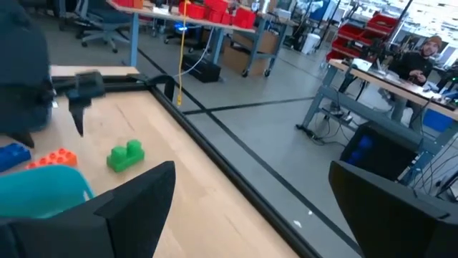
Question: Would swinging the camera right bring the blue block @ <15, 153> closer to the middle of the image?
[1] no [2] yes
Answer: [1]

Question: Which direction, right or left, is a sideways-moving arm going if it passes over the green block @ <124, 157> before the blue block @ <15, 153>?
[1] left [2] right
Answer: [1]

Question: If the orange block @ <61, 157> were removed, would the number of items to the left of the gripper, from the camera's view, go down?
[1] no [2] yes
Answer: [2]

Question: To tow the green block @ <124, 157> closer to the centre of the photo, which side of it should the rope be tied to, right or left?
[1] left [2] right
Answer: [2]

